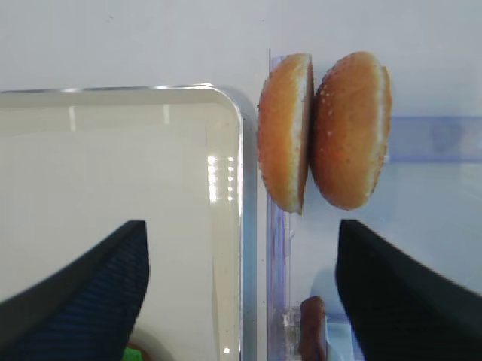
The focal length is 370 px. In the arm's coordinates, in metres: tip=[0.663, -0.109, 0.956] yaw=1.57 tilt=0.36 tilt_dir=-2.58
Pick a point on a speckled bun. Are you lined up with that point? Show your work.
Speckled bun: at (350, 129)
Going straight down, the gripper lands at: (270, 203)
Error right in the picture ≈ 0.041 m
Error up in the picture ≈ 0.041 m
Picture right, in the arm's axes = (cos(yaw), sin(yaw)) = (cos(1.57), sin(1.57)) = (0.001, 1.000)
Picture up, in the arm's axes = (-sin(yaw), cos(yaw)) = (-1.000, 0.001)
Move = error right * picture right + error up * picture up = 0.041 * (0.001, 1.000) + 0.041 * (-1.000, 0.001) = (-0.041, 0.041) m
Target = tip + move = (0.663, -0.109) + (-0.041, 0.041) = (0.622, -0.068) m
Distance to move = sqrt((-0.041)^2 + 0.041^2) = 0.058 m
Lined up (within 0.02 m)? 0.058 >= 0.02, so no
